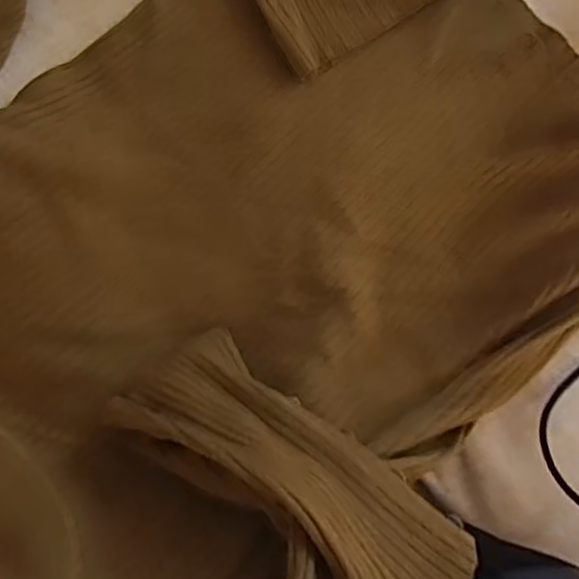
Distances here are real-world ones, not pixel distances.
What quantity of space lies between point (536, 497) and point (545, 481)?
0.041ft

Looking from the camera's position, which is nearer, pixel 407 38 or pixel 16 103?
pixel 16 103

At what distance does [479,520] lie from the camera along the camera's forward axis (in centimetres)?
52.9

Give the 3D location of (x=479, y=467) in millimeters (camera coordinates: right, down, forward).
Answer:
(129, 116, 525)

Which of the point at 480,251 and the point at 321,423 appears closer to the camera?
the point at 321,423

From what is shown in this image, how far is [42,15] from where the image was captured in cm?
49.5

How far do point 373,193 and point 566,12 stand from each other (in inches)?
8.81

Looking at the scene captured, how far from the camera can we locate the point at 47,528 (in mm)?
437

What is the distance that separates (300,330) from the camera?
0.496 meters

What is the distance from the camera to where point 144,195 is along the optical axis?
0.491 metres

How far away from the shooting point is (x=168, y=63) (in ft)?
1.612

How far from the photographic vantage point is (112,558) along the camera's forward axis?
427mm

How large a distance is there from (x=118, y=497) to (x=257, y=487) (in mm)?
117

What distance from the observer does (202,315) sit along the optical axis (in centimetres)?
49.7

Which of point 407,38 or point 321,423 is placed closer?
point 321,423

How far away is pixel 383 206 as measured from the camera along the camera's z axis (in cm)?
50.7

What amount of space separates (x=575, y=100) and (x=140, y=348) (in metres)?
0.377

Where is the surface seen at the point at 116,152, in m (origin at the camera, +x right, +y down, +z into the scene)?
(-0.127, -0.101, 0.485)

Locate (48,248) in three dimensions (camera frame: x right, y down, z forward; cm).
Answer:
(-17.1, -3.0, 47.7)

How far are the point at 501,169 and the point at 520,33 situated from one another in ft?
0.368

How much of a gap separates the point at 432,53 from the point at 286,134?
0.437 feet
